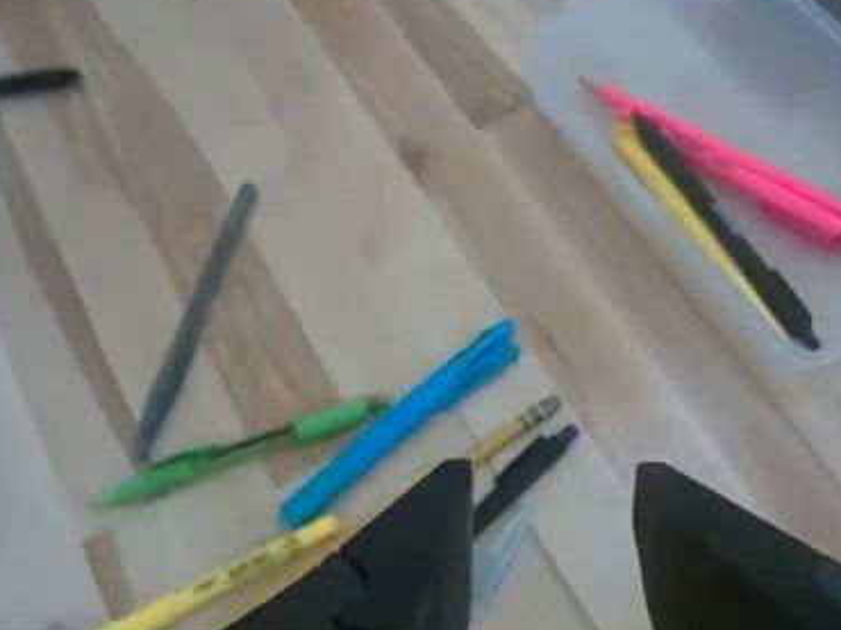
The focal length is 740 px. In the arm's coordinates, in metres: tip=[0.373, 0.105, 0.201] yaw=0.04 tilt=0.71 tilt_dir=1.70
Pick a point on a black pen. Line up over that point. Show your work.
Black pen: at (546, 449)
Spot straight below the gripper: (546, 577)
Gap right in the picture ≈ 0.001 m
Gap up in the picture ≈ 0.054 m
Picture right, in the arm's axes = (cos(yaw), sin(yaw)) = (cos(0.04), sin(0.04)) = (0.999, 0.040)
Picture up, in the arm's axes = (-sin(yaw), cos(yaw)) = (-0.040, 0.999)
Move = gap right × picture right + gap up × picture up = 0.001 × (0.999, 0.040) + 0.054 × (-0.040, 0.999) = (-0.001, 0.054) m
Target = tip + move = (0.373, 0.105) + (-0.001, 0.054) = (0.372, 0.159) m
Distance to move = √((-0.001)² + 0.054²) = 0.054 m
Lined up already (within 0.02 m)? 0.054 ≥ 0.02, so no
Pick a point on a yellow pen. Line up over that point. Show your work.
Yellow pen: at (633, 153)
Spot straight below the gripper: (546, 577)
Gap right in the picture ≈ 0.049 m
Gap up in the picture ≈ 0.203 m
Picture right, in the arm's axes = (cos(yaw), sin(yaw)) = (cos(0.04), sin(0.04)) = (0.999, 0.040)
Picture up, in the arm's axes = (-sin(yaw), cos(yaw)) = (-0.040, 0.999)
Move = gap right × picture right + gap up × picture up = 0.049 × (0.999, 0.040) + 0.203 × (-0.040, 0.999) = (0.041, 0.205) m
Target = tip + move = (0.373, 0.105) + (0.041, 0.205) = (0.414, 0.310) m
Distance to move = √(0.041² + 0.205²) = 0.209 m
Lined up already (within 0.02 m)? 0.209 ≥ 0.02, so no
